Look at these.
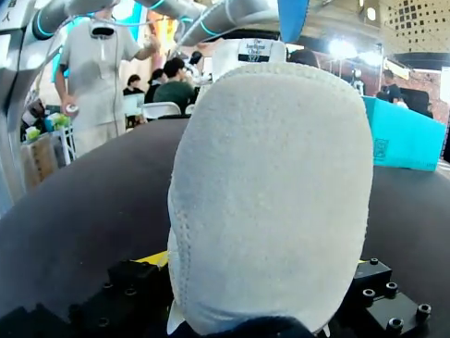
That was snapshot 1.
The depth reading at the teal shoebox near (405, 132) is 0.281 meters.
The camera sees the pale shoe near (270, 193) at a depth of 0.051 meters.
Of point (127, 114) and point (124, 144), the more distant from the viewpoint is point (127, 114).
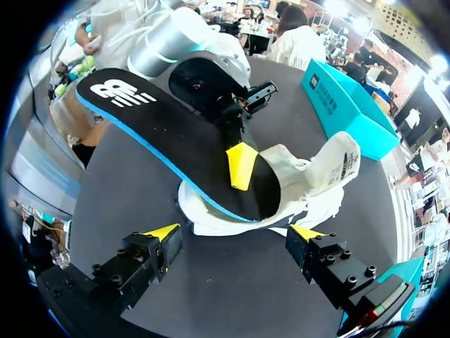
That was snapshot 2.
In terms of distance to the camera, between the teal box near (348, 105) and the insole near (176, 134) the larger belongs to the teal box.
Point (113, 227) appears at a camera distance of 0.195 meters.
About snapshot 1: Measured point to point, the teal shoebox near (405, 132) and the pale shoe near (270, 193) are 0.446 meters apart.
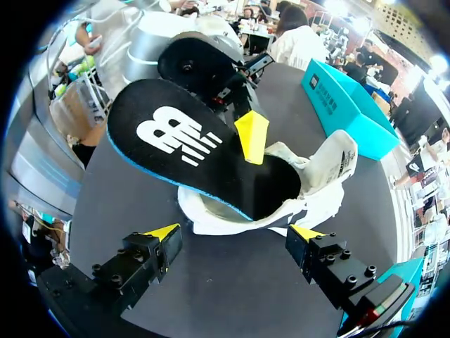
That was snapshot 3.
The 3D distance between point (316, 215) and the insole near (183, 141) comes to 0.222 meters.
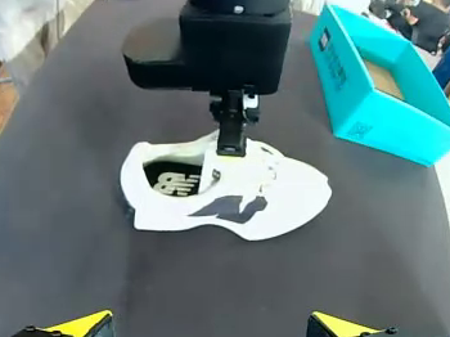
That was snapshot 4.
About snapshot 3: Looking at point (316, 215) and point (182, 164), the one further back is point (316, 215).
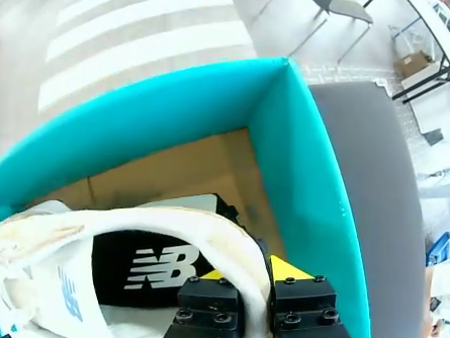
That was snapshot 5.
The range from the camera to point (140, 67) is 1.062 meters.
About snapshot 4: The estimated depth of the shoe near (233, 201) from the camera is 0.306 meters.
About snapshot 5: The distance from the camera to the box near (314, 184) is 0.148 meters.
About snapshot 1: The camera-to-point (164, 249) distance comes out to 0.146 meters.
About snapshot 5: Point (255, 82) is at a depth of 0.151 meters.
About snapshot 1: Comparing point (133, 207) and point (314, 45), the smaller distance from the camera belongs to point (133, 207).
